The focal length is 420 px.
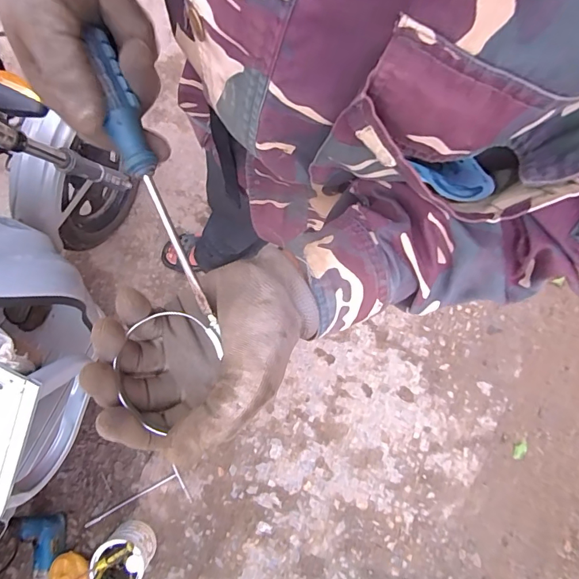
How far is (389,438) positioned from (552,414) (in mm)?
487

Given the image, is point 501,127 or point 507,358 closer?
point 501,127

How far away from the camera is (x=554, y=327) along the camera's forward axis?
4.442 feet

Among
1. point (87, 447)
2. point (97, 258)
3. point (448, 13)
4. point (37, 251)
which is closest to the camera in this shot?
point (448, 13)

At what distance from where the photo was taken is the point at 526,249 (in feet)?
0.974

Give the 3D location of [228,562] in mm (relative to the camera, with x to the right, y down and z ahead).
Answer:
(-169, 742, 1085)

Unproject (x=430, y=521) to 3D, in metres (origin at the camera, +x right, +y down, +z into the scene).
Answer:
(0.383, 0.643, 1.169)

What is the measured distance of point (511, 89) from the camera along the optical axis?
0.183 metres

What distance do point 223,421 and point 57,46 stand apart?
22.6 centimetres

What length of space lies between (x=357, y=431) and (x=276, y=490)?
11.25 inches

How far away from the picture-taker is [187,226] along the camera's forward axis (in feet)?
4.352

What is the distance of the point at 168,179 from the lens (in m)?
1.355

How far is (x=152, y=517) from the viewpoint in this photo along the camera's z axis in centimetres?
109.6

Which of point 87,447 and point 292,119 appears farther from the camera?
point 87,447

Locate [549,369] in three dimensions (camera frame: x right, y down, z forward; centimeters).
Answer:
(76.6, 24.4, 133.3)

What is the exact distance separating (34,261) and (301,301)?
534 millimetres

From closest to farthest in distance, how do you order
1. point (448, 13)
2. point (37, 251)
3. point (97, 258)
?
point (448, 13), point (37, 251), point (97, 258)

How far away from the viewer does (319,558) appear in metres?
1.117

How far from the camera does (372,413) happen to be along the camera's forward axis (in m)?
1.239

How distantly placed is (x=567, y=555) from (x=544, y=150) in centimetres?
139.6

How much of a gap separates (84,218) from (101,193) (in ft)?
0.350

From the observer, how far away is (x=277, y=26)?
0.196 m

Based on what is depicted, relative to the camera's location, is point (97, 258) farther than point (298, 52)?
Yes
